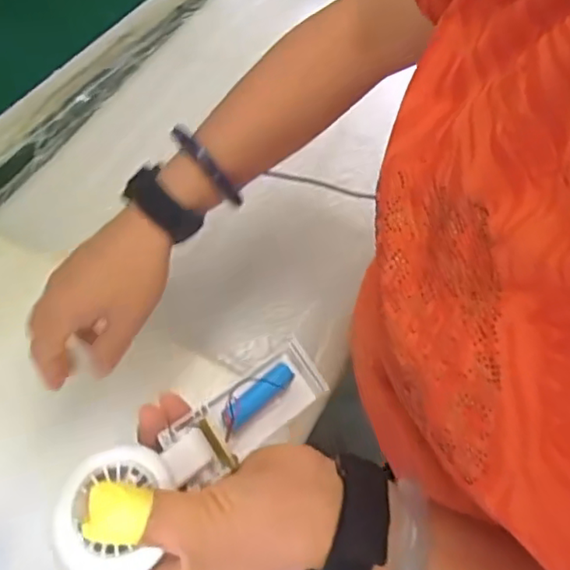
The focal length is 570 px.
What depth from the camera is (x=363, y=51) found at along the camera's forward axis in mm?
365

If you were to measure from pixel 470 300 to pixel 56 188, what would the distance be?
0.457m

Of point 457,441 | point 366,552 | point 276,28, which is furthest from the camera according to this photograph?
point 276,28

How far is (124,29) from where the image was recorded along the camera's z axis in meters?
0.664

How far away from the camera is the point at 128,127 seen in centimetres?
61.9

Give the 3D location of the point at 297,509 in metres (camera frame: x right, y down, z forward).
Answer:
(0.007, 0.101, 0.309)

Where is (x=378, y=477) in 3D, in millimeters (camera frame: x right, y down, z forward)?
(49, 93, 327)

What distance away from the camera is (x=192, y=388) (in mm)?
509

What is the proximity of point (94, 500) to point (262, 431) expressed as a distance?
0.116 metres

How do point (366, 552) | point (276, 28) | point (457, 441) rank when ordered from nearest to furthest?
1. point (457, 441)
2. point (366, 552)
3. point (276, 28)

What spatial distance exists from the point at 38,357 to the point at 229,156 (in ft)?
0.604

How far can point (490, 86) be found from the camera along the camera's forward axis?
260mm

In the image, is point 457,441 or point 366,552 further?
point 366,552

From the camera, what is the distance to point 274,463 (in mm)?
329

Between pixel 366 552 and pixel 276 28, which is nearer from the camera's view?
pixel 366 552

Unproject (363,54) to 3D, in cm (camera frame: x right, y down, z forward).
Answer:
(5.4, -15.9, 36.6)

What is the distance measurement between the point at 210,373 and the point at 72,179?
25.1 centimetres

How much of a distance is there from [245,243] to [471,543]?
0.324 meters

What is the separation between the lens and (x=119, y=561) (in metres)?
0.296

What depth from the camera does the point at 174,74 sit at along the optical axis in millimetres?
639

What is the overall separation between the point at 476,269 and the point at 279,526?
15.3 centimetres

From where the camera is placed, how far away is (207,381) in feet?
1.689
